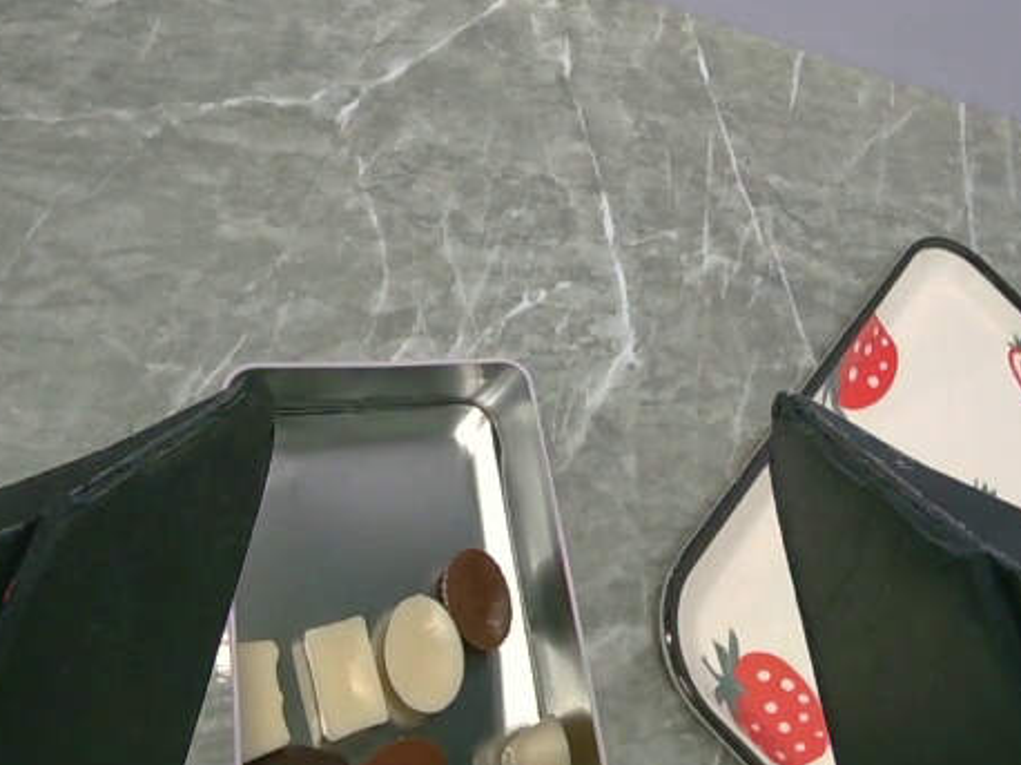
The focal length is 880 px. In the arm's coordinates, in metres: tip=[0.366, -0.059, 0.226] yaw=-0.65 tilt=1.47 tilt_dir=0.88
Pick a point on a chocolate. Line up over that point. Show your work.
Chocolate: pixel (473, 587)
Spot straight below the gripper: (319, 637)
Error right in the picture ≈ 0.053 m
Error up in the picture ≈ 0.023 m
Picture right, in the arm's axes = (cos(yaw), sin(yaw)) = (cos(-0.65), sin(-0.65)) = (0.796, -0.605)
Picture up, in the arm's axes = (-sin(yaw), cos(yaw)) = (0.605, 0.796)
Move = error right · picture right + error up · picture up = 0.053 · (0.796, -0.605) + 0.023 · (0.605, 0.796) = (0.056, -0.014) m
Target = tip + move = (0.366, -0.059) + (0.056, -0.014) = (0.422, -0.073) m
Distance to move = √(0.056² + (-0.014)²) = 0.058 m
Lined up already (within 0.02 m)? 0.058 ≥ 0.02, so no
